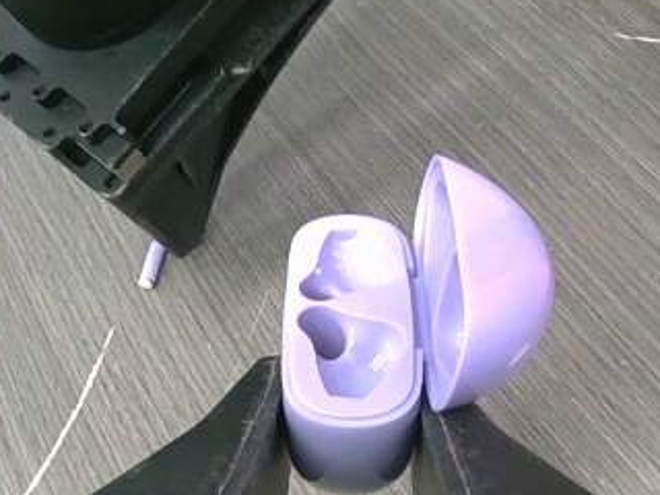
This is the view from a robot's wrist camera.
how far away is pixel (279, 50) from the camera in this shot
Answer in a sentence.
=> I'd estimate 26.2 cm.
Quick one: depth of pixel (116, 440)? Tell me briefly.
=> Looks like 28.9 cm.
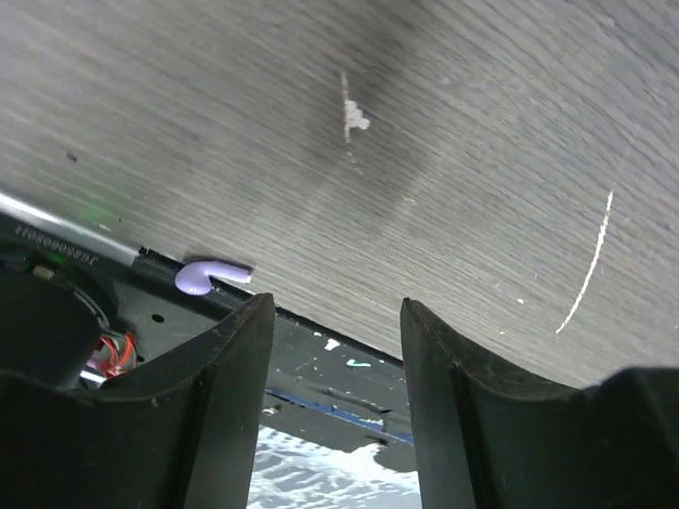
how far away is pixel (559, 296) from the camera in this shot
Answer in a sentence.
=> I'd estimate 18.8 cm.
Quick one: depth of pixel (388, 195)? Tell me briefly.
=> Looks like 15.9 cm.
